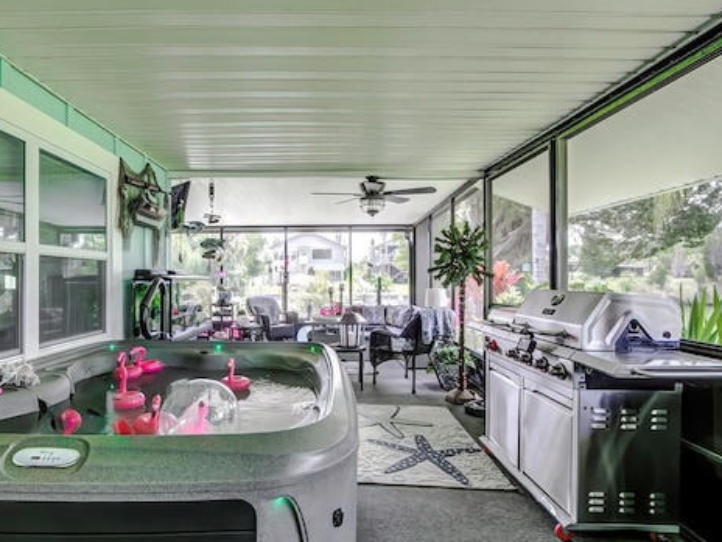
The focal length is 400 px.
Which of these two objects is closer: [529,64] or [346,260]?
[529,64]

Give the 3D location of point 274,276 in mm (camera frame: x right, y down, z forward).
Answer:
(-2098, 135, 9287)

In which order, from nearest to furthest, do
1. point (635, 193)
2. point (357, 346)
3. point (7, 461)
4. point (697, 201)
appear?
1. point (7, 461)
2. point (697, 201)
3. point (635, 193)
4. point (357, 346)

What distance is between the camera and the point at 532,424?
2.74m

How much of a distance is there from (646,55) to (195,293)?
703 cm

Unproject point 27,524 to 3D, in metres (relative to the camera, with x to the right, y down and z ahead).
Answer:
(-0.91, 0.69, 0.98)

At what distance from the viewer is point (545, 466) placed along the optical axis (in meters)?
2.58

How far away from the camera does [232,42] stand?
2.06m

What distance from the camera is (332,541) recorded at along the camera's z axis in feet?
3.99

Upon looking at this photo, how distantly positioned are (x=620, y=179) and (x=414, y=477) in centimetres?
283

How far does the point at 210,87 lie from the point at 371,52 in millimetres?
1068

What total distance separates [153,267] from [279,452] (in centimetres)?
371

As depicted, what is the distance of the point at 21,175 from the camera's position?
2253 mm

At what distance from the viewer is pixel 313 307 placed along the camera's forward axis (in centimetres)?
945

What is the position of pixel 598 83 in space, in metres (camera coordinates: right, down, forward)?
(1.47, -1.19, 2.78)

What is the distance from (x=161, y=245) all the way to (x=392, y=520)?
3604 millimetres

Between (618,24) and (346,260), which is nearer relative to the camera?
(618,24)

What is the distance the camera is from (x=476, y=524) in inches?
95.2

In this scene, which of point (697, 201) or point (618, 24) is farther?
point (697, 201)

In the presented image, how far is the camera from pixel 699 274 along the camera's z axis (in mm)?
2620

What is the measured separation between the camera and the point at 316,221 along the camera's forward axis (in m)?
9.06

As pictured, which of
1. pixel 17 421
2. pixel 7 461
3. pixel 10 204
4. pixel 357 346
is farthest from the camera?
pixel 357 346

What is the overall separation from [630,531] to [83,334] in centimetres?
390
